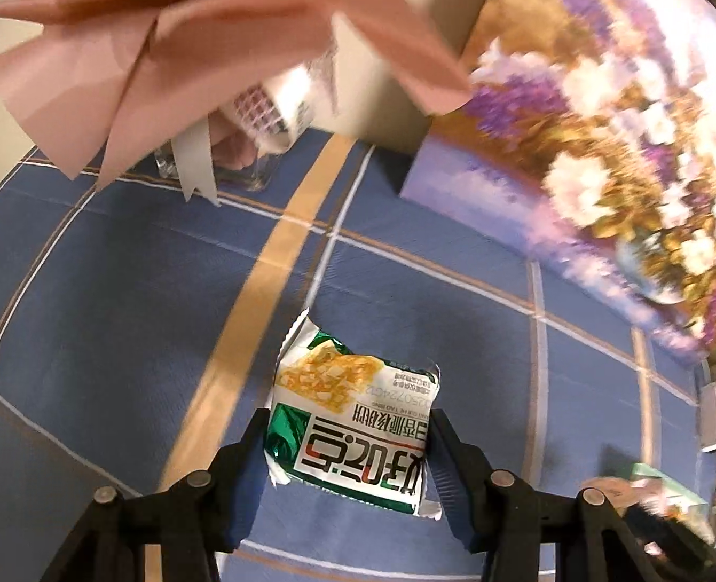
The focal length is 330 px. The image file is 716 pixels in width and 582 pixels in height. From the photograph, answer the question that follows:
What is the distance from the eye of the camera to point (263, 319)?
8.18 inches

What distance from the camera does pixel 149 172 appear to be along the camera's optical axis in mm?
256

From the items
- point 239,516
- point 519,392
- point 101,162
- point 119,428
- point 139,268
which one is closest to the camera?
point 239,516

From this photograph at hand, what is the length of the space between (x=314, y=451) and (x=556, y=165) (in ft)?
0.962

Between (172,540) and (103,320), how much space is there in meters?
0.196

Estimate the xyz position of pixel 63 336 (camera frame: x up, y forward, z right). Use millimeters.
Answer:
(-24, 161, -207)

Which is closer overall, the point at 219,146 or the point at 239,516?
the point at 239,516

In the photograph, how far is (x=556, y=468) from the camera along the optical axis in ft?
0.649

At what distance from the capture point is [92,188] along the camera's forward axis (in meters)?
0.232

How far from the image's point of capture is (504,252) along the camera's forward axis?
305mm

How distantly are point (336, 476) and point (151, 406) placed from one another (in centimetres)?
13.7

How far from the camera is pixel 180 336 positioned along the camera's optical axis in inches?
7.35

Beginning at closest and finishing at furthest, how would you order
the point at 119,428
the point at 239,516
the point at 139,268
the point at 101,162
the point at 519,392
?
the point at 239,516 < the point at 119,428 < the point at 139,268 < the point at 519,392 < the point at 101,162

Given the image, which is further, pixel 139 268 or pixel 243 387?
pixel 139 268

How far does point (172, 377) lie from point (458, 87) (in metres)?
0.243

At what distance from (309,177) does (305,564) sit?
0.303 metres

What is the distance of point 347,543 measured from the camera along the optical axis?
146mm

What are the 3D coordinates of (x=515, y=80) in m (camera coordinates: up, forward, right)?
(0.174, 0.202, 0.126)

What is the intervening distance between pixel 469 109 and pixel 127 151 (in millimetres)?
245

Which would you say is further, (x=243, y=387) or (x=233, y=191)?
(x=233, y=191)

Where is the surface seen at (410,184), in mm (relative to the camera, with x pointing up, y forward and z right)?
(100, 292, 49)

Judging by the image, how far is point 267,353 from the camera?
0.643 ft

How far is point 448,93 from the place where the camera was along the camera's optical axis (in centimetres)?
16.0
